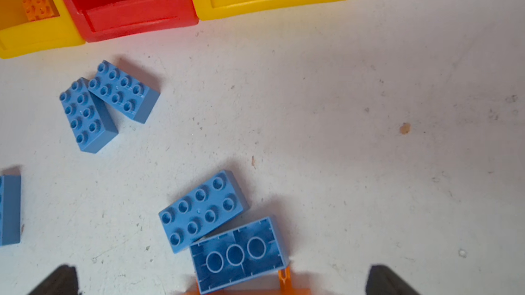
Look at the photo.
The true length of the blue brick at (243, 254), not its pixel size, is 6.4 cm.
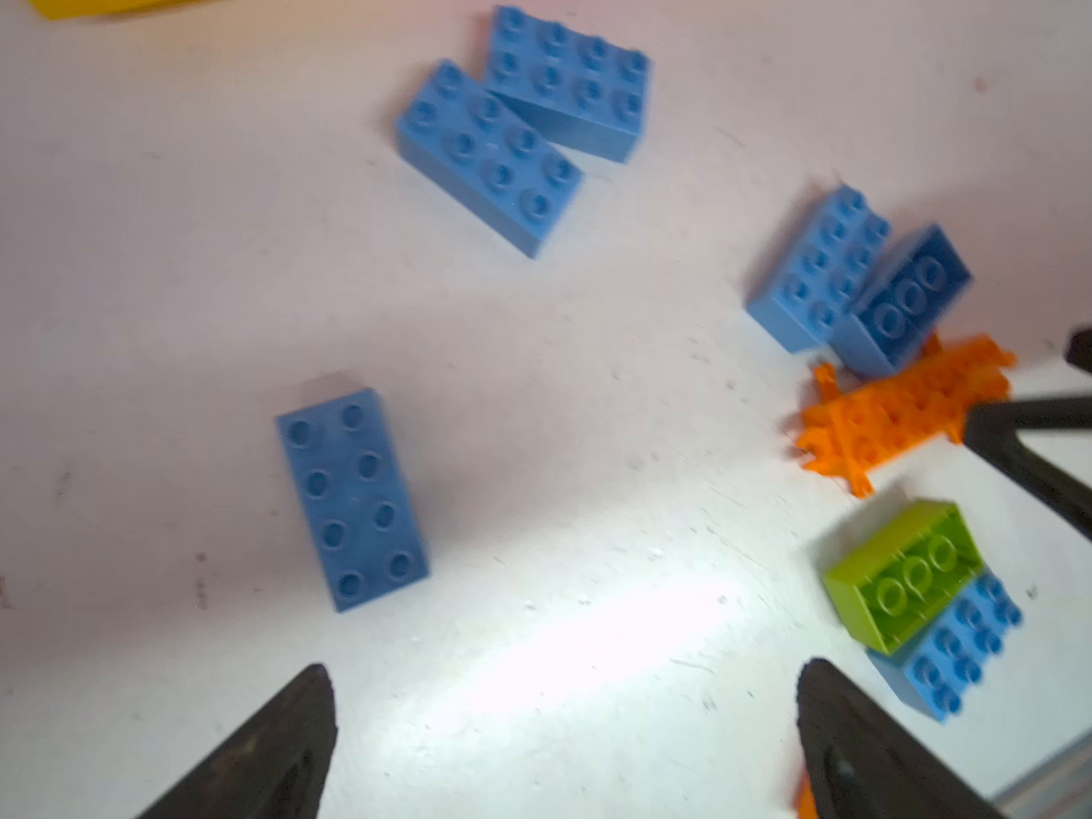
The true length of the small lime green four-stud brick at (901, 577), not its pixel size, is 6.9 cm.
